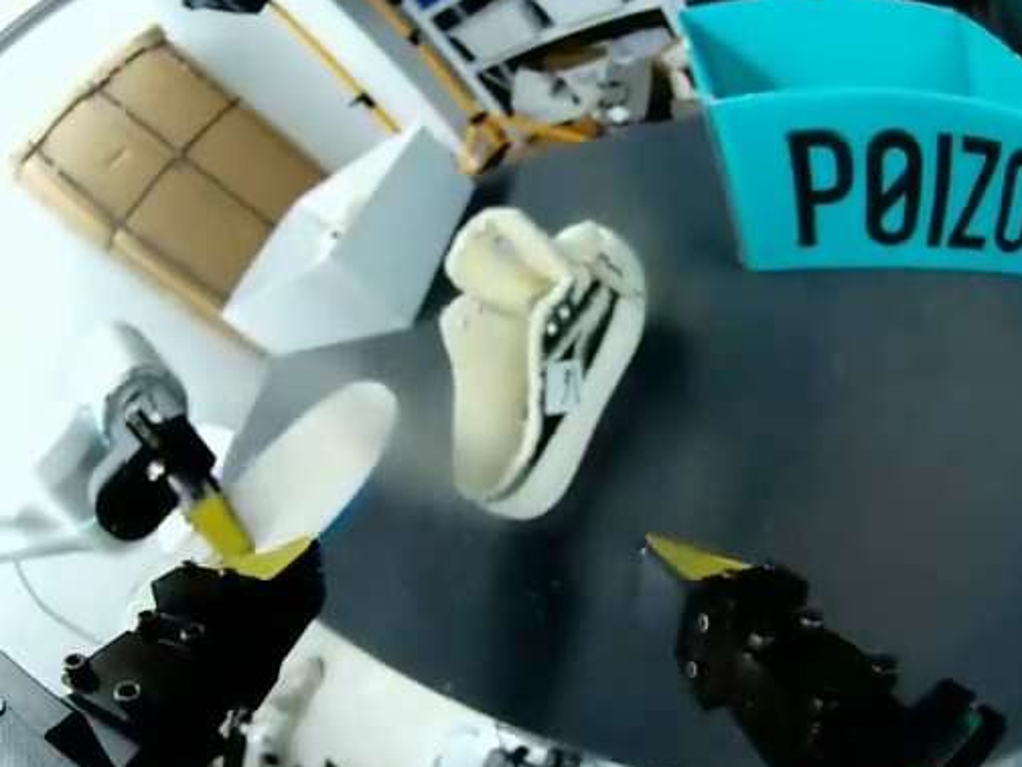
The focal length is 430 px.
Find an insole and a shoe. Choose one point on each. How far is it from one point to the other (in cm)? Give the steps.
Insole: pixel (309, 451), depth: about 26.2 cm
Shoe: pixel (534, 352), depth: about 26.3 cm
Gap in the image plane: about 15.7 cm
Depth gap = 26.3 - 26.2 = 0.1 cm
Distance = sqrt(gap in the image plane^2 + depth gap^2) = sqrt(15.7^2 + 0.1^2) = 15.7 cm
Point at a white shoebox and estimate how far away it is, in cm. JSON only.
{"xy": [372, 238], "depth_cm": 47.8}
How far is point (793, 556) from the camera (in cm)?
19.0
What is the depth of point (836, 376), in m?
0.218
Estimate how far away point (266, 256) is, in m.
0.715
